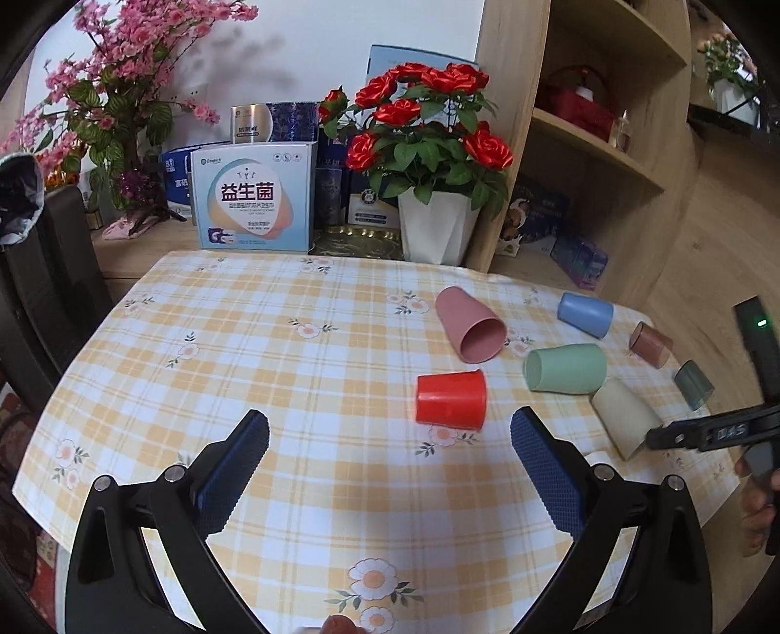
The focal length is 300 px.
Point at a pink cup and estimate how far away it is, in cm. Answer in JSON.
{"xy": [467, 322], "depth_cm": 36.1}
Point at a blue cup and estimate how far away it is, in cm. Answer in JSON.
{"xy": [591, 315], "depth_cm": 46.5}
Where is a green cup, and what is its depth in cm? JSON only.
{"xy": [575, 368], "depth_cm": 32.9}
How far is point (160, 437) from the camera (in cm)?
23.1
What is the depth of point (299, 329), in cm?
39.6
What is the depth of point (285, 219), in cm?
58.3
